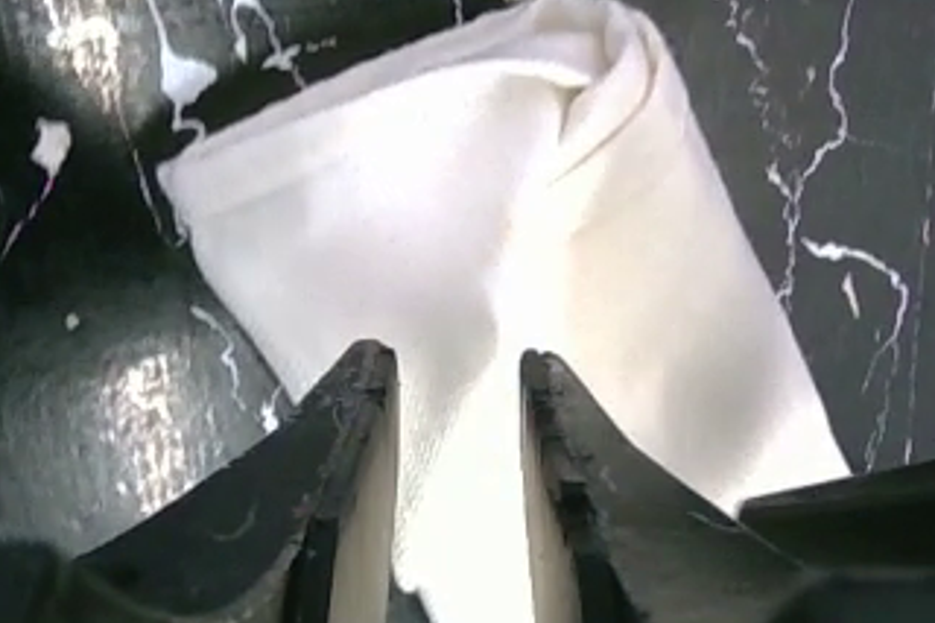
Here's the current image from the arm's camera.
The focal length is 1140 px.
Euclidean distance to the white cloth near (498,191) from fingertips	2.8 cm
